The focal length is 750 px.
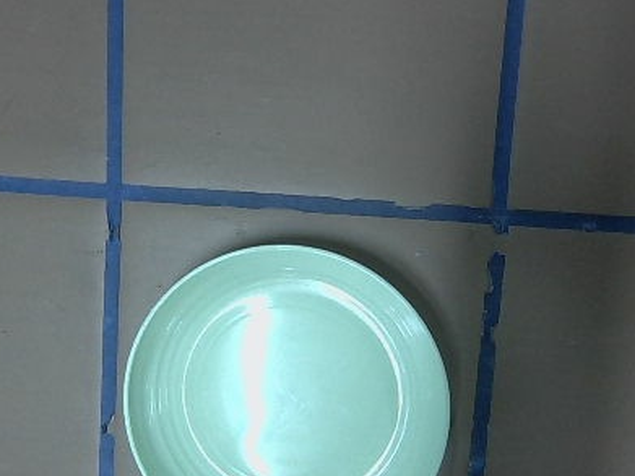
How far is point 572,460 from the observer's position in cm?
47.0

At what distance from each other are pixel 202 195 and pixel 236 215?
0.03m

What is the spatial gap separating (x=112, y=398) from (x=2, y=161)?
0.17m

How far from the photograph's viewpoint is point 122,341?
0.49 m

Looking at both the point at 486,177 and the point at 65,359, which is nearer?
the point at 486,177

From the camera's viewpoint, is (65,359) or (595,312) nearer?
(595,312)

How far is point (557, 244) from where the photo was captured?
458 mm

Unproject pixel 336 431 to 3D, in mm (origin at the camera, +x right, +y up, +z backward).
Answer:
(12, -124, -477)

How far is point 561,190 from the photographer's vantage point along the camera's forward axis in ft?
1.49

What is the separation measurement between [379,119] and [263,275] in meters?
0.12

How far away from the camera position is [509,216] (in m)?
0.46

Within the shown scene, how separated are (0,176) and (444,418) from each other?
1.059ft

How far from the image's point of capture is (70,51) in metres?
0.48

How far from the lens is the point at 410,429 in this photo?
46.9 centimetres

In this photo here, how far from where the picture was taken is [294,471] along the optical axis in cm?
48.3

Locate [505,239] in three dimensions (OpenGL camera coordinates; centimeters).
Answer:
(11.5, -0.1, -46.1)

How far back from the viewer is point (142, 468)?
18.66 inches

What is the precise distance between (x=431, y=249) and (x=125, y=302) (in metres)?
0.20

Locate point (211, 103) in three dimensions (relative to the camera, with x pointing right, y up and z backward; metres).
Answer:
(-0.066, 0.084, -0.470)

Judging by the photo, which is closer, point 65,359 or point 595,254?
point 595,254

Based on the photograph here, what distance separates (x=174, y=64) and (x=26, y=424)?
260mm
